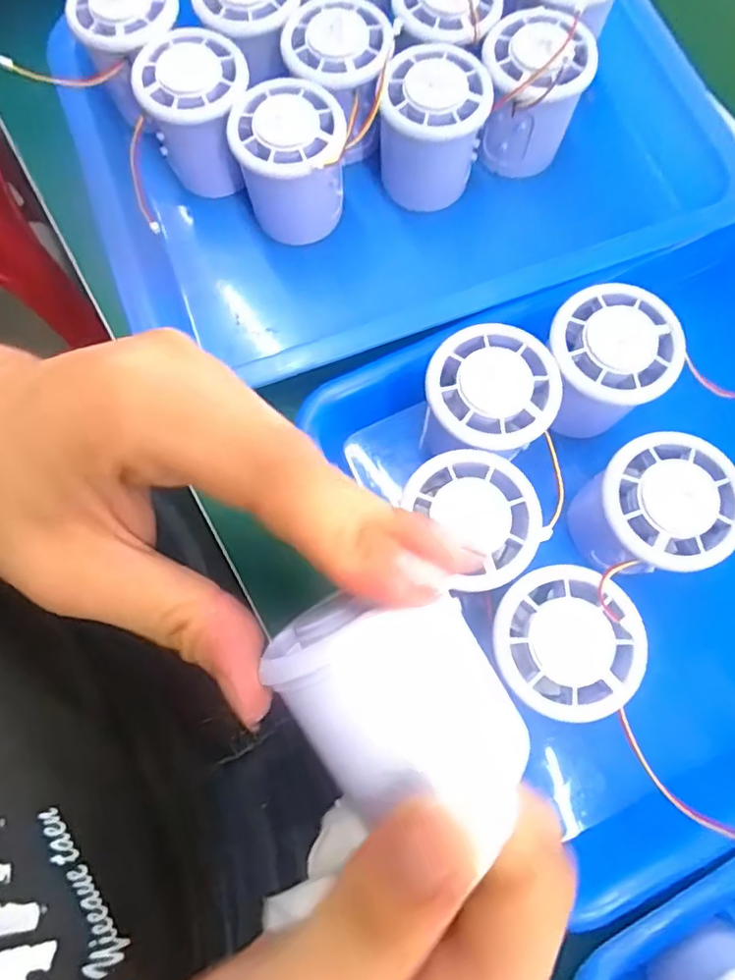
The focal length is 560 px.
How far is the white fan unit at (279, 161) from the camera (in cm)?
29.5
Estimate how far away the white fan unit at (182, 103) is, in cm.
29.8
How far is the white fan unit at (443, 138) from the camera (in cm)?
29.6
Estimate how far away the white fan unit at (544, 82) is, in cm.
29.7
